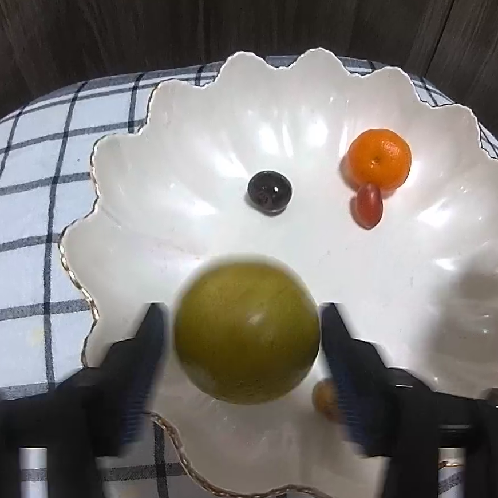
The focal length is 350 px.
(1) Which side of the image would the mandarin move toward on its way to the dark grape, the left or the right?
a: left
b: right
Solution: a
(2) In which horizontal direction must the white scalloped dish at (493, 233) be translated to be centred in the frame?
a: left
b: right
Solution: a
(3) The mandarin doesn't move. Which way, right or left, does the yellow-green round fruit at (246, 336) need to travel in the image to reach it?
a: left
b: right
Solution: b
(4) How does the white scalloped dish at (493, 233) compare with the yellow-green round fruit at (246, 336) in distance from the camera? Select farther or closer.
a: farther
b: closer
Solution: a
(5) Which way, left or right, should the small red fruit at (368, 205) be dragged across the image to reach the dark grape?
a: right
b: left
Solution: b
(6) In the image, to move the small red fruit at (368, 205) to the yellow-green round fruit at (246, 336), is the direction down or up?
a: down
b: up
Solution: a
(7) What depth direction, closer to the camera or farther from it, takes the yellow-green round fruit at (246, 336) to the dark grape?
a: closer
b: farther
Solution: b
